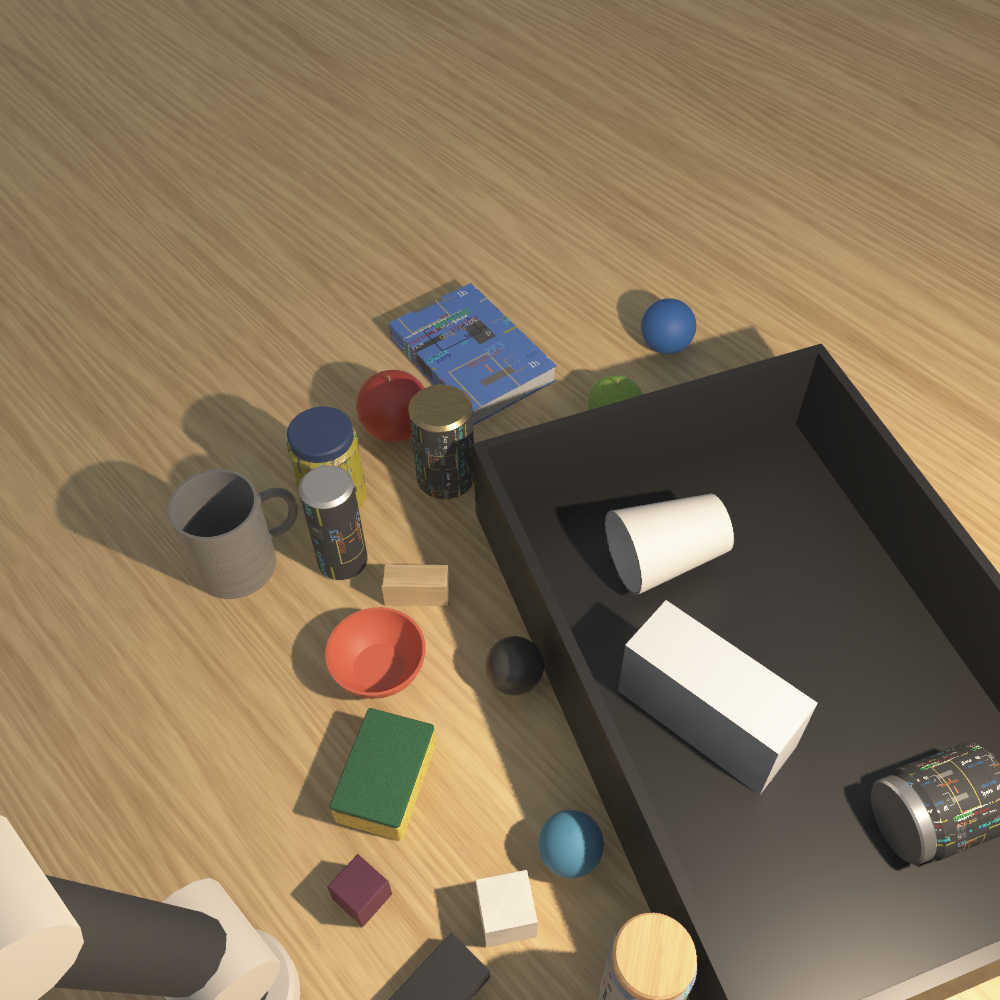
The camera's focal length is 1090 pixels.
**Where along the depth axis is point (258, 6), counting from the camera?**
roughly 184.4 centimeters

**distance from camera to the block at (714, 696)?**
roughly 95.4 centimeters

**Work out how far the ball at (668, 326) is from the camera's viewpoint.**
roughly 128.6 centimeters

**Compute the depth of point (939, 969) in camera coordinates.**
roughly 79.1 centimeters

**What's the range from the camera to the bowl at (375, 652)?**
roughly 108.6 centimeters

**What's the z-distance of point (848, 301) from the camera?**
roughly 138.9 centimeters

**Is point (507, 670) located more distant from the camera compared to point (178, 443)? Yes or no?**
no

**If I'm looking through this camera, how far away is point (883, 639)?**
roughly 108.9 centimeters

